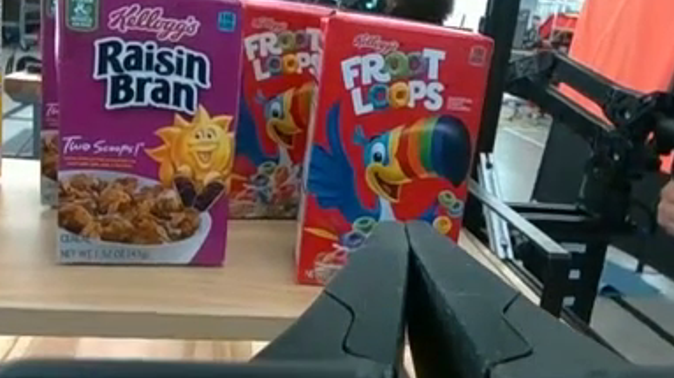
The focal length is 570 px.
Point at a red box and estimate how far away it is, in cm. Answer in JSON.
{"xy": [389, 146], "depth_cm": 25.7}
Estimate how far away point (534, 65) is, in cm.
89.7
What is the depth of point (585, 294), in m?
0.923
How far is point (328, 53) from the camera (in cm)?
24.7
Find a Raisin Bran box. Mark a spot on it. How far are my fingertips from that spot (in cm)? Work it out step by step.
Where the fingertips would meet: pixel (410, 250), depth ≈ 11.0 cm
Raisin Bran box: pixel (136, 118), depth ≈ 24.9 cm
Forward = object depth − fingertip depth = 24.9 − 11.0 = 13.9 cm
Right of the fingertips ≈ -10.7 cm
Down from the fingertips ≈ -3.3 cm
Total distance = √(forward² + right² + down²) = √(13.9² + (-10.7)² + (-3.3)²) = 17.8 cm
